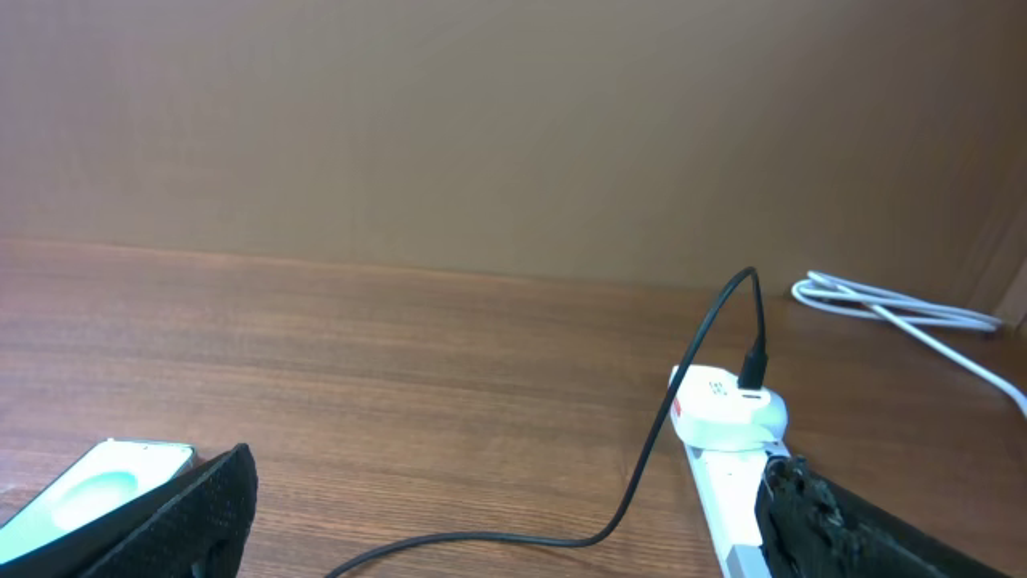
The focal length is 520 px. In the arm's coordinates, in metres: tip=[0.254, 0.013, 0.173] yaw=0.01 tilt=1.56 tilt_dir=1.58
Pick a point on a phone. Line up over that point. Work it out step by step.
Phone: pixel (122, 468)
Where the gripper would land: below the image
Gap right in the image ≈ -0.230 m
Gap up in the image ≈ 0.169 m
Image right, in the arm's axes = (cos(yaw), sin(yaw)) = (cos(0.01), sin(0.01)) = (1.000, 0.010)
Image up, in the arm's axes = (-sin(yaw), cos(yaw)) = (-0.010, 1.000)
Move = gap right · image right + gap up · image up = -0.230 · (1.000, 0.010) + 0.169 · (-0.010, 1.000) = (-0.232, 0.167) m
New position = tip + move = (0.254, 0.013) + (-0.232, 0.167) = (0.022, 0.180) m
Distance to move = √((-0.232)² + 0.167²) = 0.286 m
Lined up to begin with (within 0.02 m)? 0.286 ≥ 0.02, so no
